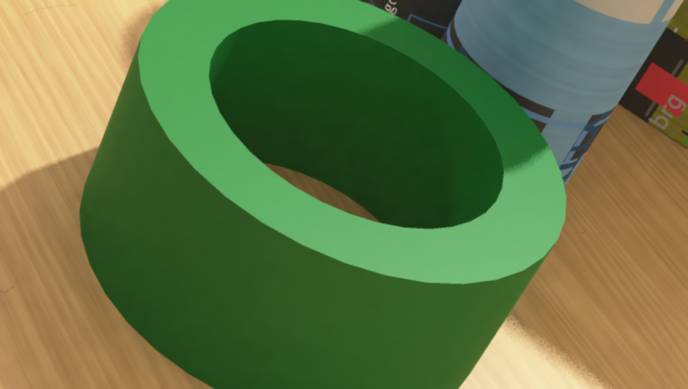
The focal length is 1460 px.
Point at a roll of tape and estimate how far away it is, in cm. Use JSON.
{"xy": [291, 256], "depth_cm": 30.7}
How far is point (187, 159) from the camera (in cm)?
31.1
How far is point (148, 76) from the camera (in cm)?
32.8
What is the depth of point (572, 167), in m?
0.424
